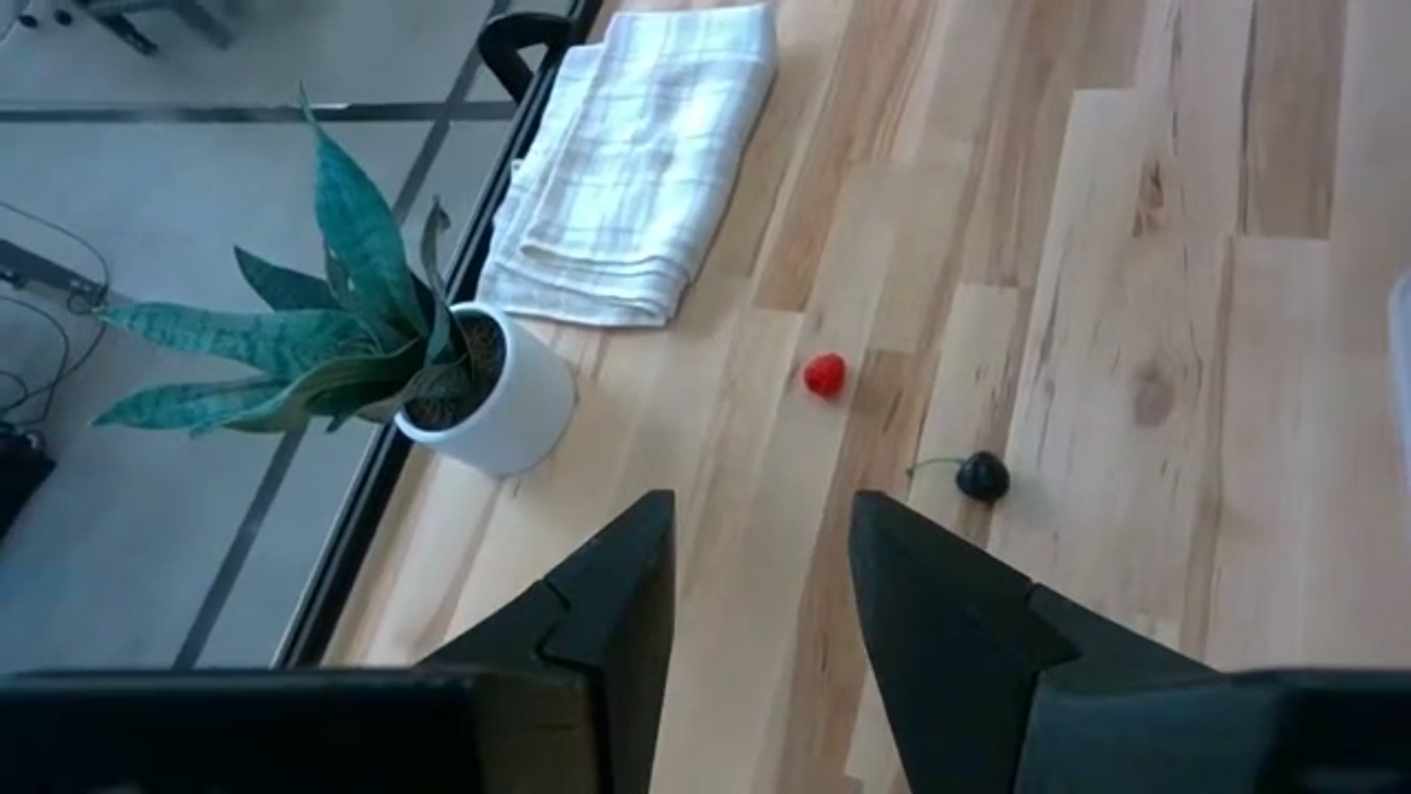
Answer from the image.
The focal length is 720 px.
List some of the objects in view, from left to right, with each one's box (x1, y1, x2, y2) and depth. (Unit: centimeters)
1. potted snake plant: [95, 117, 575, 474]; 39.0 cm
2. white plaid cloth: [478, 4, 776, 326]; 52.3 cm
3. red raspberry: [803, 353, 847, 399]; 42.1 cm
4. dark cherry: [955, 452, 1010, 505]; 36.5 cm

